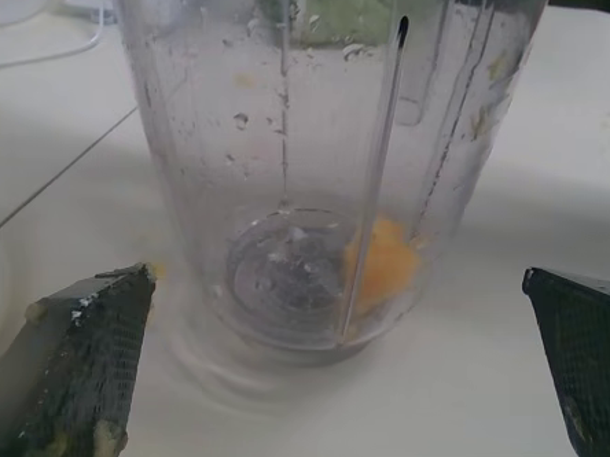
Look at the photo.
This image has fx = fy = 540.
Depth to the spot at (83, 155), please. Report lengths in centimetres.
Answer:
Estimated at 33.2 cm.
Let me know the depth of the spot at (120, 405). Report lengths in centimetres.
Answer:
The depth is 8.0 cm.
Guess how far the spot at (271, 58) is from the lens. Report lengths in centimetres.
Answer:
It's 11.0 cm away.
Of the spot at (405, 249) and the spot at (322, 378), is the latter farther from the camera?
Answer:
yes
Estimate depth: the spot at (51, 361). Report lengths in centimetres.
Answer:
Its depth is about 6.1 cm.
